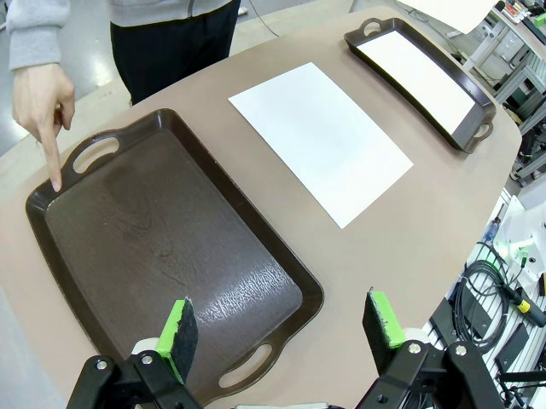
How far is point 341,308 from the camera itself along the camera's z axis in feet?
1.38

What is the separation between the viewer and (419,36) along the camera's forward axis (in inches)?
27.63

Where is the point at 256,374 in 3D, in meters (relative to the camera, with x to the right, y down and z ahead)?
(-0.018, 0.208, 0.339)

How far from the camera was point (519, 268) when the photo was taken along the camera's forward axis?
0.63 meters

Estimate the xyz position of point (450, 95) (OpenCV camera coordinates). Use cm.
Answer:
(45.4, -28.0, 65.1)

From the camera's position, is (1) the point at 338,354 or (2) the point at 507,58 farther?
(2) the point at 507,58

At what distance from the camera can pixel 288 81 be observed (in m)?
0.56

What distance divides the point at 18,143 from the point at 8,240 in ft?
4.92

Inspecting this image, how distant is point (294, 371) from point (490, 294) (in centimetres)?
59.2

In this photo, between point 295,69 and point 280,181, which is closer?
point 280,181

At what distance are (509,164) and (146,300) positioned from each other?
0.85m

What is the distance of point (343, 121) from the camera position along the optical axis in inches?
21.61

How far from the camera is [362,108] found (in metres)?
0.57

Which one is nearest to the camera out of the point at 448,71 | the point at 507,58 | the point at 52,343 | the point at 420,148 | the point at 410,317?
the point at 52,343

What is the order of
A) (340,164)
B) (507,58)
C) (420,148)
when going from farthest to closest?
(507,58), (420,148), (340,164)

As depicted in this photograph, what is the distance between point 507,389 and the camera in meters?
0.48

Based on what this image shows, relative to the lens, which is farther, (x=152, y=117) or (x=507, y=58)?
(x=507, y=58)

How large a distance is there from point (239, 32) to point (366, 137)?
6.020 feet

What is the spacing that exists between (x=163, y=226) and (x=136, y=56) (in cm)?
48.3

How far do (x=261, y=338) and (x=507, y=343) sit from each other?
0.69 m

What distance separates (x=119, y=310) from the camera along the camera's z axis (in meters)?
0.36

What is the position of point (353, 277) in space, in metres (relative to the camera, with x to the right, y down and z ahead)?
(0.123, 0.107, 0.440)

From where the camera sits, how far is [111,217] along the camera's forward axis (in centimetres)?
40.4
